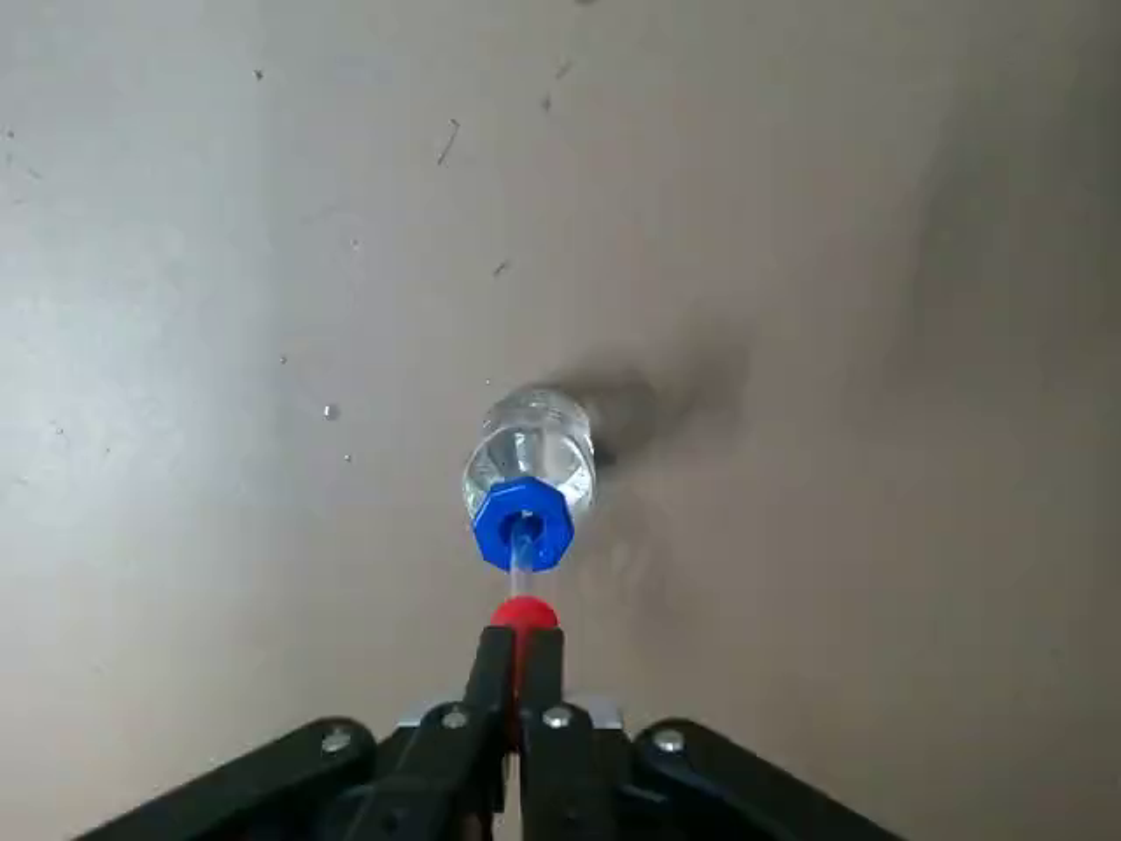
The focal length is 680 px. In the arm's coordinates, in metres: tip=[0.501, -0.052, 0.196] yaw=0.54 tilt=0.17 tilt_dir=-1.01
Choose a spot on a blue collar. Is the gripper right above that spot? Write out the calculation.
Blue collar: pixel (524, 517)
Where the gripper would land: (538, 506)
Offset right in the picture ≈ -0.005 m
Offset up in the picture ≈ -0.005 m
Picture right, in the arm's axes = (cos(yaw), sin(yaw)) = (cos(0.54), sin(0.54)) = (0.858, 0.514)
Picture up, in the arm's axes = (-sin(yaw), cos(yaw)) = (-0.514, 0.858)
Move = offset right × picture right + offset up × picture up = -0.005 × (0.858, 0.514) + (-0.005) × (-0.514, 0.858) = (-0.002, -0.007) m
Target = tip + move = (0.501, -0.052) + (-0.002, -0.007) = (0.499, -0.059) m
Distance to move = √((-0.002)² + (-0.007)²) = 0.007 m
Lined up (within 0.02 m)? 0.007 < 0.02, so yes
